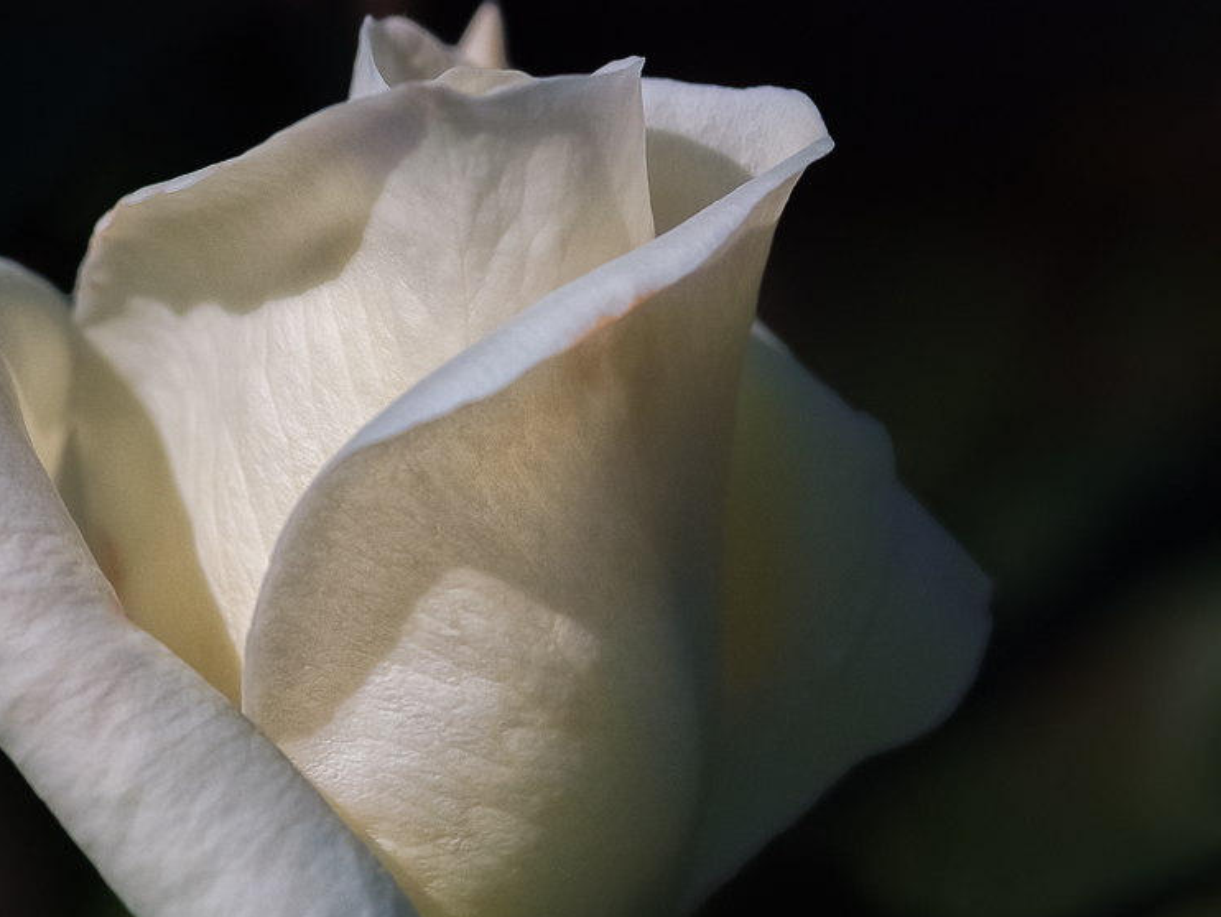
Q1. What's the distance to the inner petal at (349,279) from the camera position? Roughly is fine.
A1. Its depth is about 98 millimetres.

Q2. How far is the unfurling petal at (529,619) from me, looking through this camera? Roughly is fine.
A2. Around 93 millimetres.

